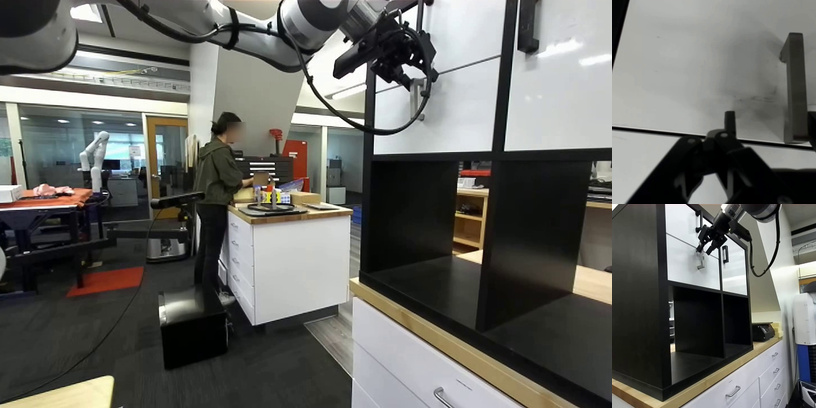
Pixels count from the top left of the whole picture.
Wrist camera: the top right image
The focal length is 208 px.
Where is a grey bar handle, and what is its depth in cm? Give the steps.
Pixel: (797, 84)
Edge pixels: (791, 32), (797, 143)
Span in pixels = sqrt((797 - 791)^2 + (143 - 32)^2) = 111 px
Physical span ≈ 9.1 cm
Depth = focal length * physical span / span in pixels = 208 * 9.1 / 111 = 17.1 cm
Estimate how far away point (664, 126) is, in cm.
18.5
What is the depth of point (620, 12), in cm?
20.7
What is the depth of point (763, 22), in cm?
21.0
